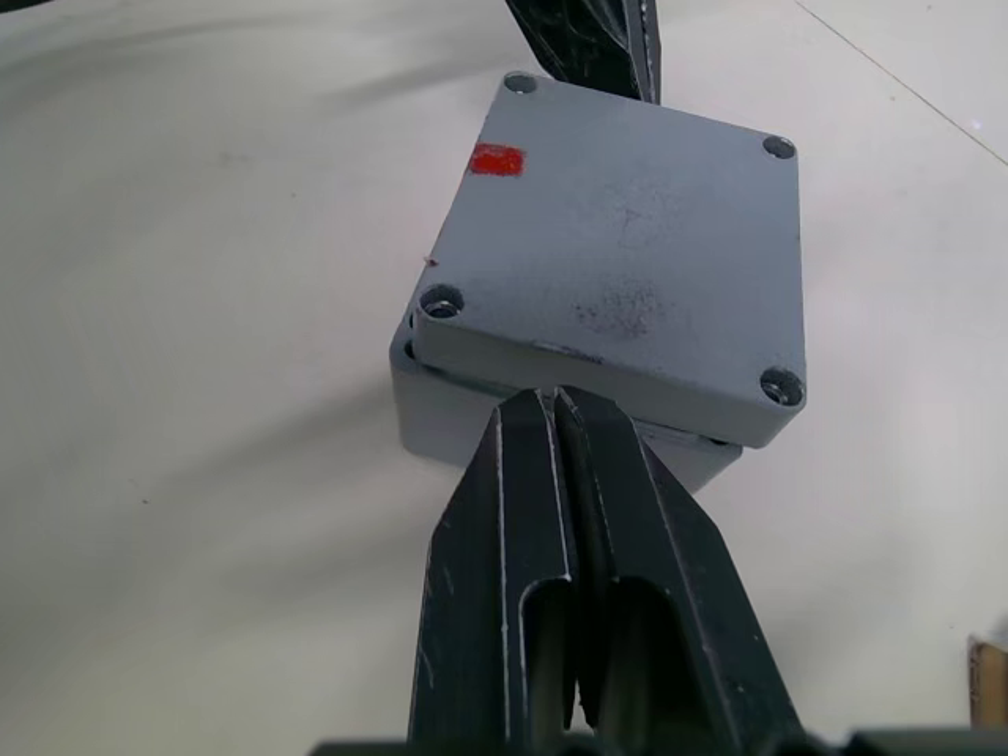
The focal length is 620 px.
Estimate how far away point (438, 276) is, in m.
0.11
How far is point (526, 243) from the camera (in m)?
0.11
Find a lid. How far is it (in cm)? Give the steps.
Location: (629, 284)
Edges: (450, 214), (801, 300)
Size in the image = √((801 - 450)² + (300 - 214)²) = 361 px
Actual size ≈ 6.7 cm
Depth = focal length × actual size / size in the image = 620 × 6.7 / 361 = 11.5 cm
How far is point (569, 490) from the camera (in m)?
0.07
